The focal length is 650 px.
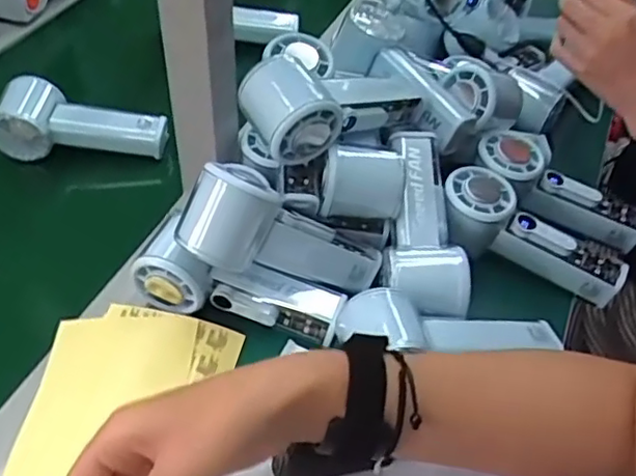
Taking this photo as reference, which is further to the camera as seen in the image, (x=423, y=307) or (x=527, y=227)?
(x=527, y=227)

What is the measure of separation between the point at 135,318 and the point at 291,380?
0.188 meters

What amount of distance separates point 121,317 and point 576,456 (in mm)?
313

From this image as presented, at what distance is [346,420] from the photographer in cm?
33.7

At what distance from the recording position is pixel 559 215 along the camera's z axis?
56.0cm

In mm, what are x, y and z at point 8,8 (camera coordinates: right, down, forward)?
(-347, -257, 722)

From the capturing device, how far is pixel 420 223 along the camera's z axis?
50.5cm

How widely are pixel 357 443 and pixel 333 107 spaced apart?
225mm

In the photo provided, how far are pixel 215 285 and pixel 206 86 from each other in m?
0.149

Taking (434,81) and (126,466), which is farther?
(434,81)

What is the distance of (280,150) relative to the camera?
451mm

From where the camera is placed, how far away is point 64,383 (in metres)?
0.427

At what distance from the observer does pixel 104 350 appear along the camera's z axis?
1.469ft

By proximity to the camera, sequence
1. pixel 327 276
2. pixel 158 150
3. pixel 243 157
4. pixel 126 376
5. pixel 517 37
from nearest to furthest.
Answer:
1. pixel 126 376
2. pixel 327 276
3. pixel 243 157
4. pixel 158 150
5. pixel 517 37

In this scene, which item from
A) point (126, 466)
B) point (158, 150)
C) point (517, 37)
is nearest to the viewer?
point (126, 466)

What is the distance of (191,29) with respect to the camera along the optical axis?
447 mm

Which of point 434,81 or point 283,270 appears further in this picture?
point 434,81

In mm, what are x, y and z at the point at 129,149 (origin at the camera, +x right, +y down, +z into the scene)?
(-174, -81, 595)

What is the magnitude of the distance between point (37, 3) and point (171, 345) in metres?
0.483

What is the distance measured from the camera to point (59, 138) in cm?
58.4

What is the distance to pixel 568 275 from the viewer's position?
519 mm

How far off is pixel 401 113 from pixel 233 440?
1.022 ft

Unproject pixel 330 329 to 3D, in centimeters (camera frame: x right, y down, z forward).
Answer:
(0.9, 6.5, 46.3)
